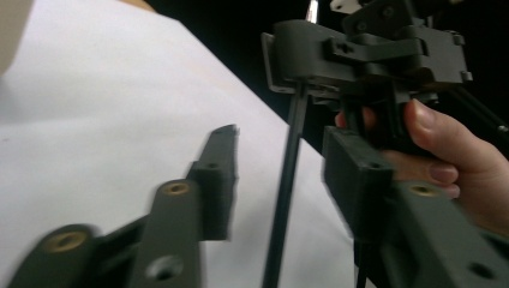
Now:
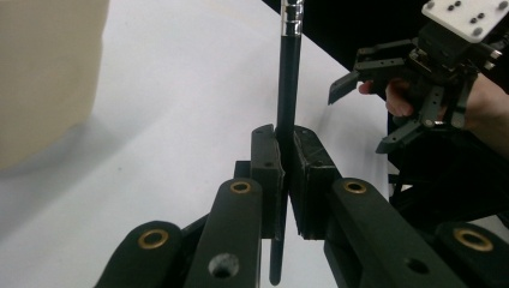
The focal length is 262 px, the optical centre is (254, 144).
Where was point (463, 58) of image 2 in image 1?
hidden
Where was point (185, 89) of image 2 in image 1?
[134, 105]
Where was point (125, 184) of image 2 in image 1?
[3, 156]
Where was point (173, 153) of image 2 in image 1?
[91, 149]
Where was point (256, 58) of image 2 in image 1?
[222, 109]
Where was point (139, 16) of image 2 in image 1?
[113, 45]
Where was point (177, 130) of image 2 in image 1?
[107, 132]
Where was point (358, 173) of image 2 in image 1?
[316, 238]
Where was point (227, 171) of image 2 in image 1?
[153, 186]
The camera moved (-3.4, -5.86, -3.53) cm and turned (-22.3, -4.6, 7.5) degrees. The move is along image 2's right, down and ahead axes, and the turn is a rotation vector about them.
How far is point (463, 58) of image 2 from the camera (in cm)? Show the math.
In image 1: hidden, so can't triangulate
Depth: about 23.5 cm
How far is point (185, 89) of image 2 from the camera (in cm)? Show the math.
In image 1: (134, 105)
Lens distortion: small
With the camera's turn undone = (134, 105) rotated by (22.3, 4.6, -7.5) degrees = (133, 10)
Disparity in y = 10 - 89 = -79 px
Pixels from centre = 10 - 144 = -134 px
Depth = (focal length * move down - pixels from centre * move ahead) / disparity = (262 * (-5.86) - (-134) * (-3.53)) / (-79) = (-1535.32 - 473.02) / (-79) = -2008.34 / (-79) = 25.4 cm
